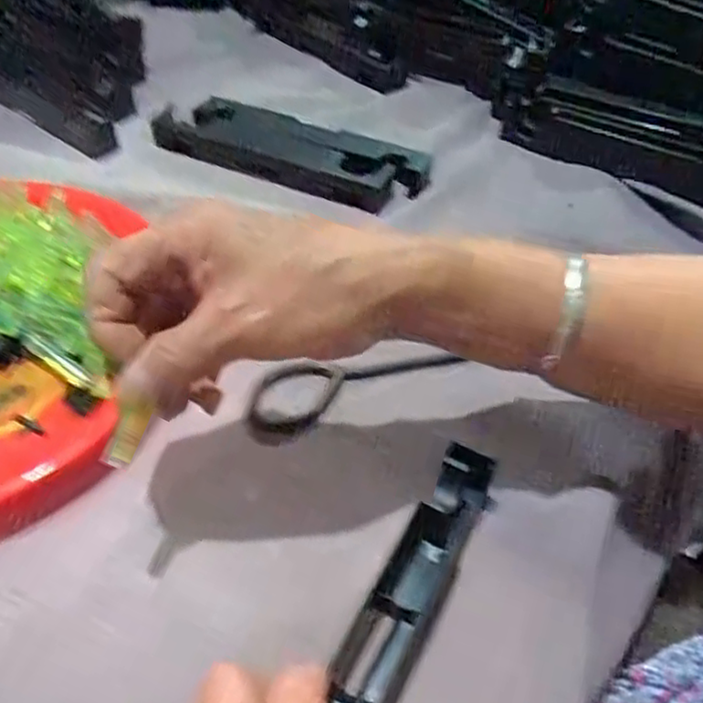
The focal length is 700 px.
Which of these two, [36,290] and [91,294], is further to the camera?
[36,290]

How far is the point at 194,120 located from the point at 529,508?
393mm

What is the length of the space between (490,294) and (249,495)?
0.509 ft

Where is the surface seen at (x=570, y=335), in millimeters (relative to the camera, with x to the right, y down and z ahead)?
(92, -7, 294)

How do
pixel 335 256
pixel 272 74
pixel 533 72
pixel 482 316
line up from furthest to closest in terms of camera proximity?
1. pixel 272 74
2. pixel 533 72
3. pixel 482 316
4. pixel 335 256

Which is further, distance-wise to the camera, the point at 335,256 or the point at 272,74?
the point at 272,74

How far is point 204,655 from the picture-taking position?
293 millimetres

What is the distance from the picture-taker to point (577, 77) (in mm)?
569

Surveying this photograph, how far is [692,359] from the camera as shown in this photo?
297 mm

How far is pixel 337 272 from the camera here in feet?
0.83

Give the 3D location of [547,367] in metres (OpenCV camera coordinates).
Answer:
(0.085, 0.007, 0.303)

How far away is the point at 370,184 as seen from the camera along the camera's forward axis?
49.6 centimetres

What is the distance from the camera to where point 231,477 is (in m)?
0.35

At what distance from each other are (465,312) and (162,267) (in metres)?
0.12

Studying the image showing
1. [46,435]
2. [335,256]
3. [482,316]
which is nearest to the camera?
[335,256]

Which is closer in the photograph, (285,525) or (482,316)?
(482,316)

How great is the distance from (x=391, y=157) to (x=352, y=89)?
0.16m

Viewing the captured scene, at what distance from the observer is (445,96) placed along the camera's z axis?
0.62m

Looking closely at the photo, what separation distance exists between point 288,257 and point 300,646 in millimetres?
162

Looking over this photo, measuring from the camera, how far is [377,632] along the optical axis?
30.0cm

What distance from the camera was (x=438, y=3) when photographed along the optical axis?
0.67 m

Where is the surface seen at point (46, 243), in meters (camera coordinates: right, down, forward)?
(-0.181, -0.064, 0.413)
